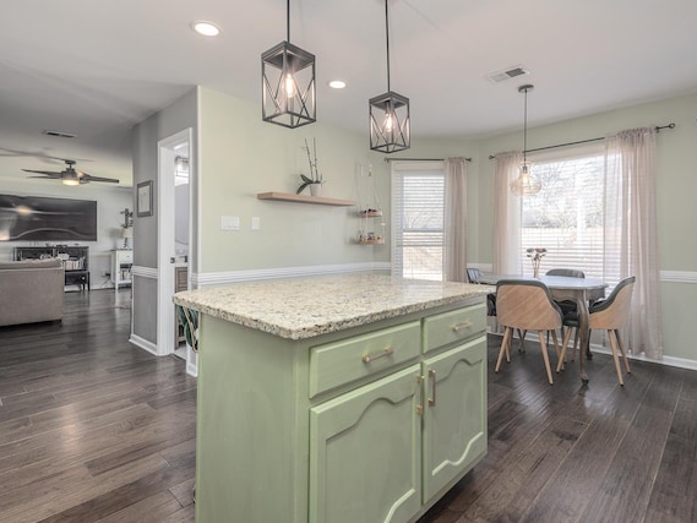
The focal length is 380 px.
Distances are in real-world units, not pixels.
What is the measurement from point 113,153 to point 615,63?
6.27 metres

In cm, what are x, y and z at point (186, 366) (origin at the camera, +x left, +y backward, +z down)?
(140, -333, 92)

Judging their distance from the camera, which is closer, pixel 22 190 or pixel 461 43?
pixel 461 43

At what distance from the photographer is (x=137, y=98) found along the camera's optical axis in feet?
11.4

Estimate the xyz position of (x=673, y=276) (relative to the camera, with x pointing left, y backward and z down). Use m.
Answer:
(-2.97, -3.34, 0.13)

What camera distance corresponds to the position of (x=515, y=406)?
2.55 m

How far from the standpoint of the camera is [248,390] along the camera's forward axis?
47.0 inches

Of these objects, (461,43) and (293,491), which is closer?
(293,491)

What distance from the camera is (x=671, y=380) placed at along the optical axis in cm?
296

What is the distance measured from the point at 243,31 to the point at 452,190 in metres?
3.07

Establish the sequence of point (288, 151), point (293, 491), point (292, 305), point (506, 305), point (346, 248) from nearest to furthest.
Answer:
point (293, 491), point (292, 305), point (506, 305), point (288, 151), point (346, 248)

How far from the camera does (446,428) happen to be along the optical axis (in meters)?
1.52

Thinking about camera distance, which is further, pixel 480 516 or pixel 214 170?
pixel 214 170

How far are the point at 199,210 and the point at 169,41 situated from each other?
1.20 m

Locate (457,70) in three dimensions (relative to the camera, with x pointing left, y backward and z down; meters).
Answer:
(-0.85, -2.88, -1.48)

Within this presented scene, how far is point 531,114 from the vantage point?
3839 millimetres

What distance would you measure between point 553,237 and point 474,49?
2428 mm

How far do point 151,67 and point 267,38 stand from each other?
1.03 metres

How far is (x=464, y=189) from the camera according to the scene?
463 cm

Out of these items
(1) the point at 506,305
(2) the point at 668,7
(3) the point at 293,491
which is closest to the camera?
(3) the point at 293,491

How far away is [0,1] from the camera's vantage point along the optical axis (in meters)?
2.14

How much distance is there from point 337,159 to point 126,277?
712cm

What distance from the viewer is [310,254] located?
406 cm
